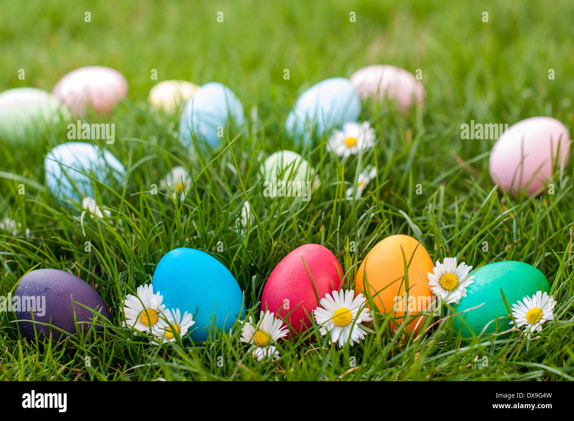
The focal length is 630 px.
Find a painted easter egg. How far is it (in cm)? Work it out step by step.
Pixel: (394, 279)
Edge pixels: (386, 237), (411, 332)
Size in pixels = √((411 - 386)² + (332 - 237)²) = 98 px
Real size ≈ 5.3 cm
Depth = focal length · real size / size in pixels = 630 · 5.3 / 98 = 34.1 cm
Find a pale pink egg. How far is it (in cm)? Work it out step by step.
Pixel: (529, 154)
Edge pixels: (496, 183), (564, 124)
Size in pixels = √((564 - 496)² + (183 - 124)²) = 90 px
Real size ≈ 6.1 cm
Depth = focal length · real size / size in pixels = 630 · 6.1 / 90 = 42.7 cm
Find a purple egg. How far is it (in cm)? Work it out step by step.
Pixel: (55, 303)
Edge pixels: (11, 302), (104, 303)
Size in pixels = √((104 - 11)² + (303 - 302)²) = 93 px
Real size ≈ 5.0 cm
Depth = focal length · real size / size in pixels = 630 · 5.0 / 93 = 33.9 cm
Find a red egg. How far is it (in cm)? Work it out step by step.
Pixel: (300, 285)
Edge pixels: (277, 316), (327, 248)
Size in pixels = √((327 - 277)² + (316 - 248)²) = 84 px
Real size ≈ 4.6 cm
Depth = focal length · real size / size in pixels = 630 · 4.6 / 84 = 34.5 cm
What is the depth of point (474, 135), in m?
0.50
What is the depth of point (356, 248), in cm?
37.6
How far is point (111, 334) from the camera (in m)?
0.34
